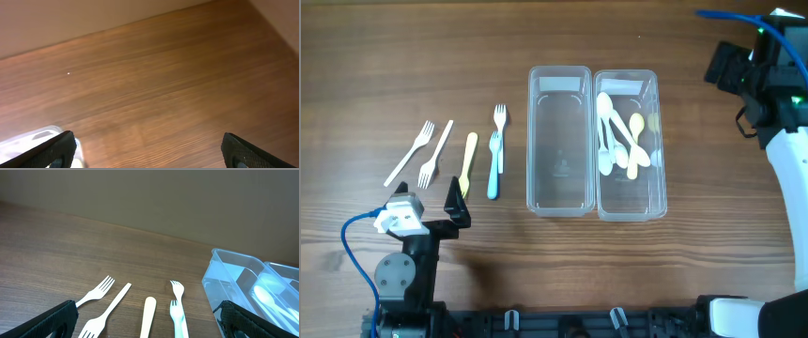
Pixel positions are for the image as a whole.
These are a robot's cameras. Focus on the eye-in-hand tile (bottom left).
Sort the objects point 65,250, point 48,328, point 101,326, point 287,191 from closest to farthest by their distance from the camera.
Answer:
point 48,328, point 101,326, point 65,250, point 287,191

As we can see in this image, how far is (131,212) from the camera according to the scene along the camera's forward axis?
0.569 m

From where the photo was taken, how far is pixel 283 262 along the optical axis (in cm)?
67.6

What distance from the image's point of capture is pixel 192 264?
1.591ft

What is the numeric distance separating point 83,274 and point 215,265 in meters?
0.302

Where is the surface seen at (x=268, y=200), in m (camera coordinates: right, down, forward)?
(0.427, -0.194, 0.538)

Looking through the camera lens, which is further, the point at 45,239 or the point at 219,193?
the point at 219,193

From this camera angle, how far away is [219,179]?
50.3 centimetres

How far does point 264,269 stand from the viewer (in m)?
0.365

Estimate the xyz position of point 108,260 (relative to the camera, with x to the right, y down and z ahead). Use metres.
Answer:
(-0.108, 0.017, 0.399)

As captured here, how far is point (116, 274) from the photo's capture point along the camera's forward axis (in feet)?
1.188

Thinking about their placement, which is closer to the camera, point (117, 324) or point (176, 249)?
point (117, 324)

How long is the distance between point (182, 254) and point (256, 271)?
218 millimetres

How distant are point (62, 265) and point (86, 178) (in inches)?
12.66

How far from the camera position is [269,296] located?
35.0 centimetres

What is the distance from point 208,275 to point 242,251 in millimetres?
387

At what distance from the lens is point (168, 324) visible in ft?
0.928
